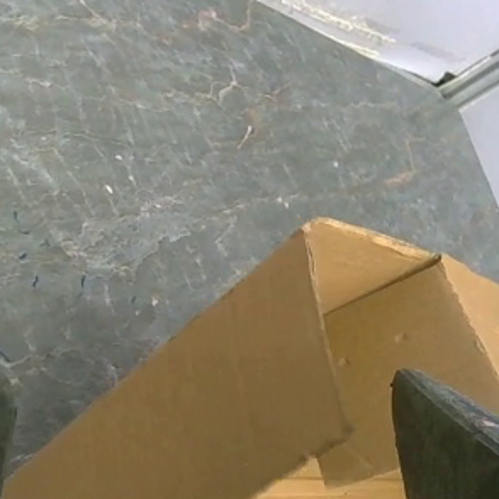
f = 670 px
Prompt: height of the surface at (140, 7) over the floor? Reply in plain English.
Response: Its height is 0 millimetres.

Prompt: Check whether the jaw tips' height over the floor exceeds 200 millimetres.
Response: No

